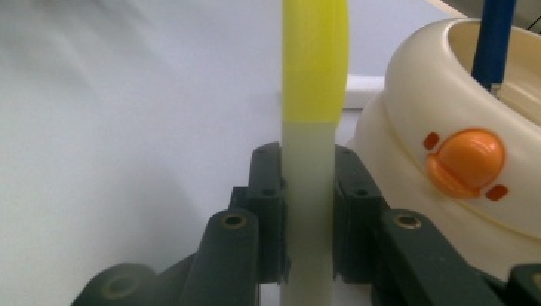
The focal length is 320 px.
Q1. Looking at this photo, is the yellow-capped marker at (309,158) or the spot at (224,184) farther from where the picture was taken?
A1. The more distant is the spot at (224,184).

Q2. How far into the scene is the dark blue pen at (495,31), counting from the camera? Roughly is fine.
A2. 121 millimetres.

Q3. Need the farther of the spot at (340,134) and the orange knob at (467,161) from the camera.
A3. The spot at (340,134) lies farther out.

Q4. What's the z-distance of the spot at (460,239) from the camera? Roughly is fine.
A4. Estimated at 108 millimetres.

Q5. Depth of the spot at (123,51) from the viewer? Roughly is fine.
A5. The depth is 229 millimetres.

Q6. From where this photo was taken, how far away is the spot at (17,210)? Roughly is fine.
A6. It's 142 millimetres away.

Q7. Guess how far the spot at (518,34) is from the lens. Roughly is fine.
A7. The depth is 138 millimetres.

